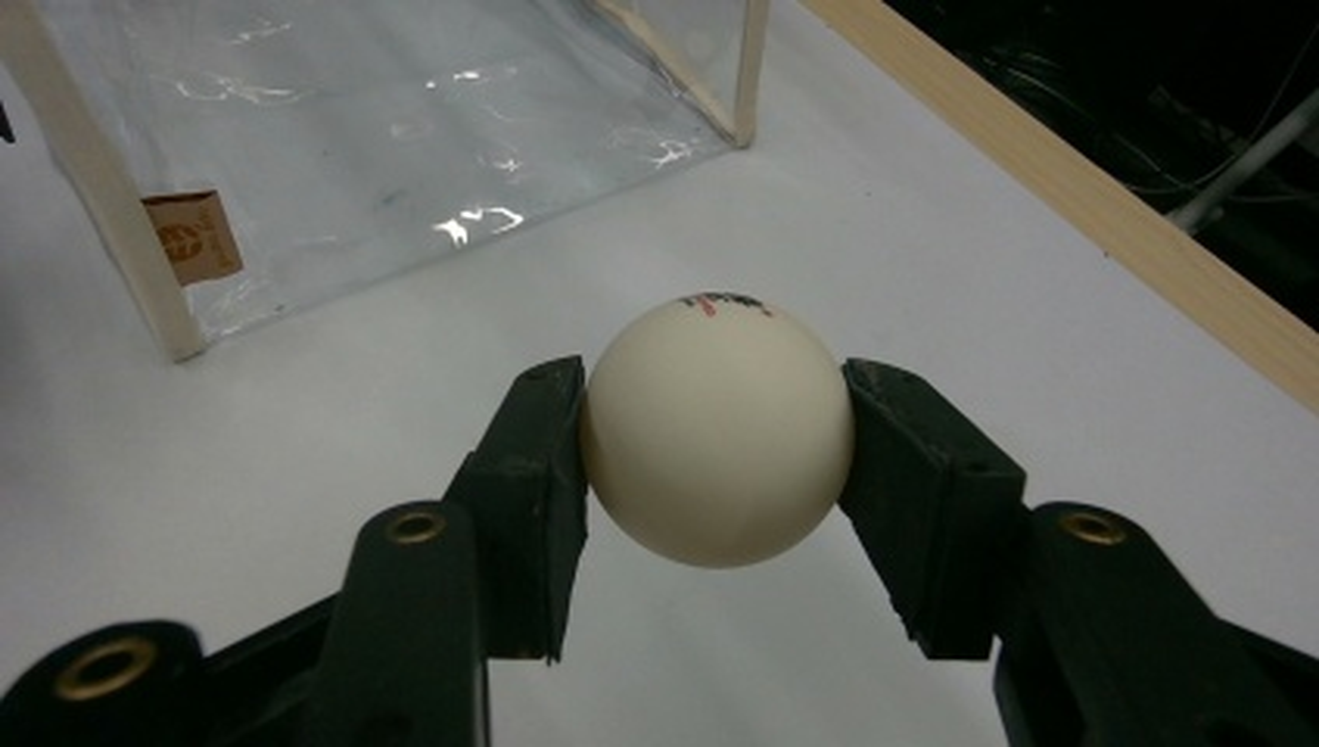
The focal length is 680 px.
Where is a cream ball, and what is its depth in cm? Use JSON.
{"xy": [720, 427], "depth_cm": 7.2}
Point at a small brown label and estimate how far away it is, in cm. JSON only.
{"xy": [191, 234], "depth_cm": 18.9}
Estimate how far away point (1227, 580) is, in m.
0.233
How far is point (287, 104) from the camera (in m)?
0.286
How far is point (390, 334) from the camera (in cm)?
23.2
